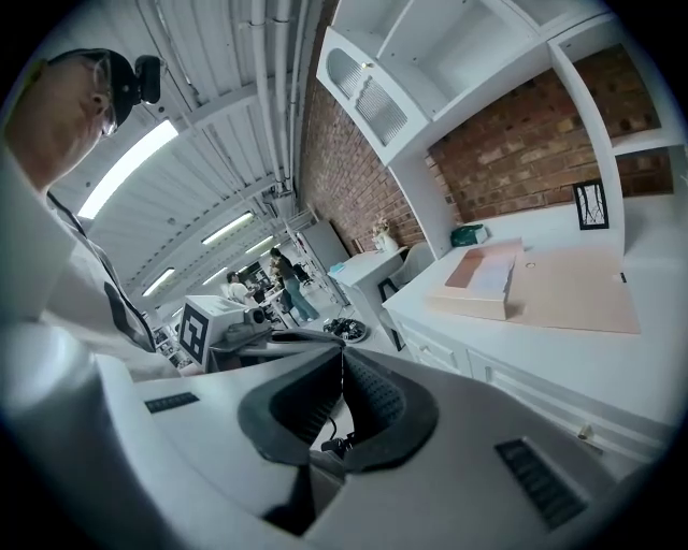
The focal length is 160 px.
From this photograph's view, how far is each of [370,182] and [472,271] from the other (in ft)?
3.800

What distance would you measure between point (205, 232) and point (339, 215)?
114.14 inches

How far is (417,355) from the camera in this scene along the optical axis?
643 mm

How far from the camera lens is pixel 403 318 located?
0.552 meters

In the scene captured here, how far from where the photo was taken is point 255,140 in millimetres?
1753

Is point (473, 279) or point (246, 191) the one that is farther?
point (246, 191)

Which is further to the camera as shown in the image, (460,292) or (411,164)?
(411,164)

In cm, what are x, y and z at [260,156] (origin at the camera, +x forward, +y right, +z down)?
(216.1, -136.1, -186.8)

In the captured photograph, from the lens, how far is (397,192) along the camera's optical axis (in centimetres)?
113.5

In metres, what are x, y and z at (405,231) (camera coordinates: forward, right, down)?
(1.307, 0.515, -0.334)

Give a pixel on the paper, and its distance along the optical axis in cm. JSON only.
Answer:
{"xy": [491, 276], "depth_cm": 40.7}

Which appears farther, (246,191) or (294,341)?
(246,191)

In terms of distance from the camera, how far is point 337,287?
114.02 inches

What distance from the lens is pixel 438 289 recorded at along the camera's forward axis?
1.441 feet

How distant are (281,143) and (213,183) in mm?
1336

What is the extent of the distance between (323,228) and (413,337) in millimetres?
2451

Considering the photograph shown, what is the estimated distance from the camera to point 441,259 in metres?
0.724

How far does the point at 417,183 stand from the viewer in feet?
2.248
